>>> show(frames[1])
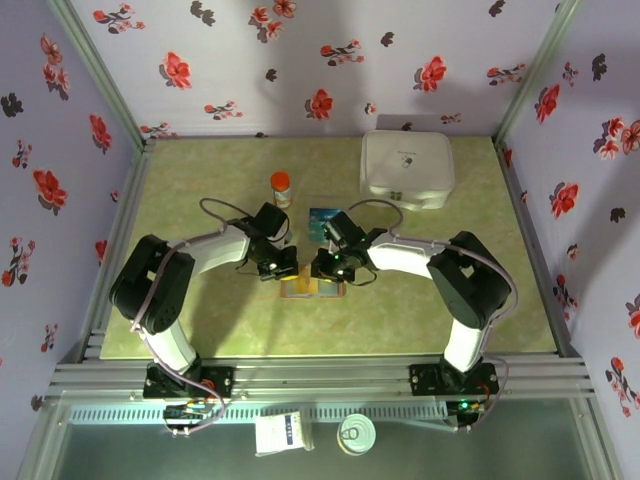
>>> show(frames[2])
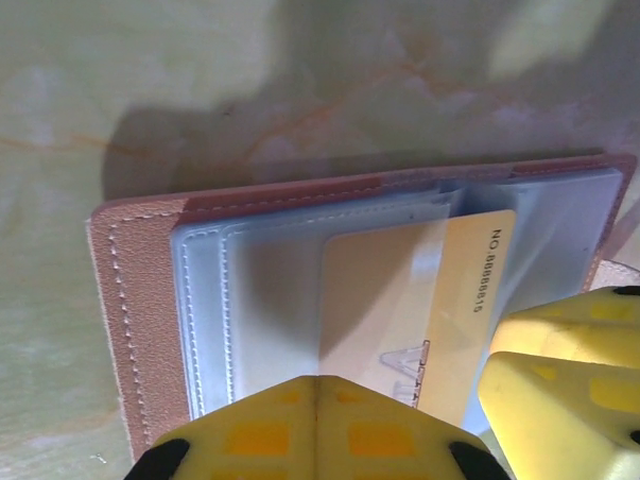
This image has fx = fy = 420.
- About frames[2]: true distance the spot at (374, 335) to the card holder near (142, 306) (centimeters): 6
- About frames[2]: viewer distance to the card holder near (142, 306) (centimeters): 8
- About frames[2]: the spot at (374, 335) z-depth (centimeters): 11
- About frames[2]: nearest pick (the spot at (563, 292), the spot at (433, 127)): spot at (433, 127)
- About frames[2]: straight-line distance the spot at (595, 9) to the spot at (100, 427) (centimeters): 16
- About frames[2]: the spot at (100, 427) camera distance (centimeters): 9
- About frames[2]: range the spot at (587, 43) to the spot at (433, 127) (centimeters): 5
